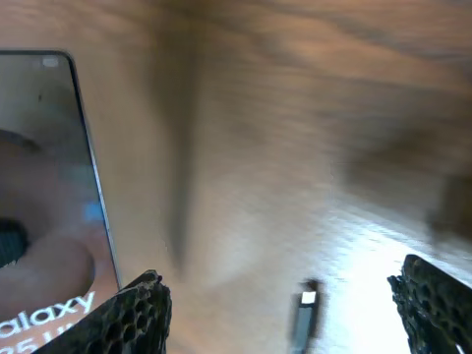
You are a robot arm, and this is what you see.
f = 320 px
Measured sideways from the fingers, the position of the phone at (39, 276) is 11.2 cm left.
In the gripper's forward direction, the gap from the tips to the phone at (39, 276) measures 4.6 cm.
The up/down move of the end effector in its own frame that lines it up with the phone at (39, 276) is 3.7 cm down.
